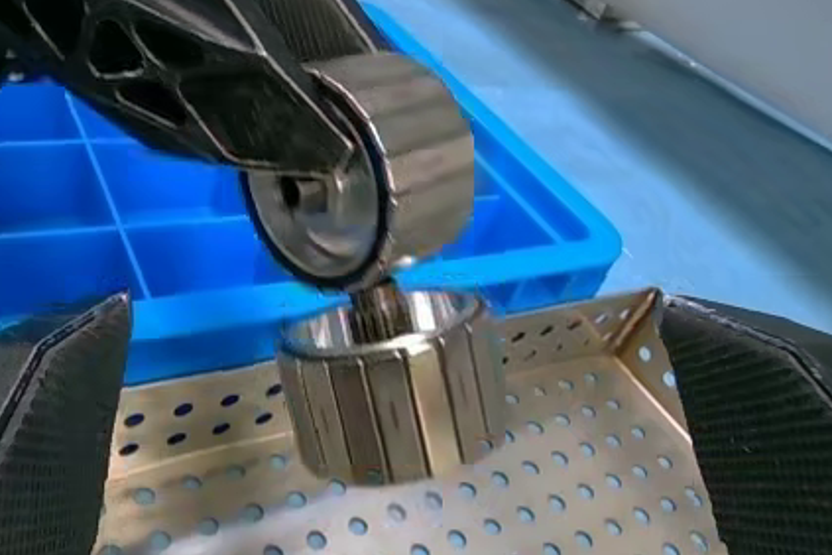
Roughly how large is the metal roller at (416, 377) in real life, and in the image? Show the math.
Actual size: about 3.4 cm
Edge pixels: (290, 409), (500, 357)
Size in pixels = sqrt((500 - 290)^2 + (409 - 357)^2) = 216 px
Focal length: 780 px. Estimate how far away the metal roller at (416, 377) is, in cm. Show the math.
Depth = focal length * actual size / size in pixels = 780 * 3.4 / 216 = 12.3 cm
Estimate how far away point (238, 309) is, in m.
0.221
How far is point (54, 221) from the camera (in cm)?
30.5
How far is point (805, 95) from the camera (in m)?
0.608
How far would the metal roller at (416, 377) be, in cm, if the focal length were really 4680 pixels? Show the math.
Depth = focal length * actual size / size in pixels = 4680 * 3.4 / 216 = 73.7 cm
